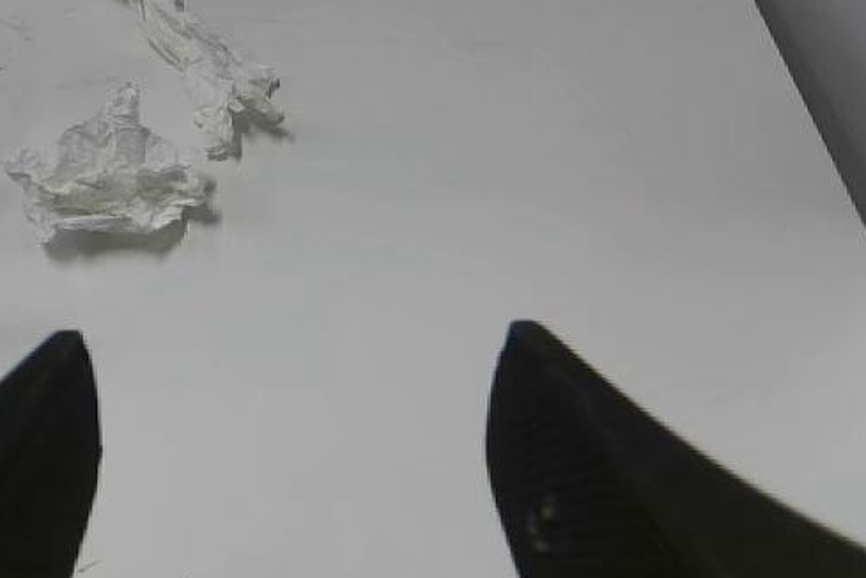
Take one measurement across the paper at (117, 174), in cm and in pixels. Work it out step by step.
True size ~ 7.0 cm
Edge pixels: (35, 226), (169, 142)
Size in pixels = sqrt((169 - 35)**2 + (226 - 142)**2) = 158 px
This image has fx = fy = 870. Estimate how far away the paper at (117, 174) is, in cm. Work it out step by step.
Distance = focal length * true size / size in pixels = 870 * 7.0 / 158 = 38.5 cm
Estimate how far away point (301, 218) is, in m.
0.380
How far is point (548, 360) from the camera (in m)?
0.105
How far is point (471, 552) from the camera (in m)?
0.299
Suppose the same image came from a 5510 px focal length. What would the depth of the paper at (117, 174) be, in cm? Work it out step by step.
Distance = focal length * true size / size in pixels = 5510 * 7.0 / 158 = 244.1 cm
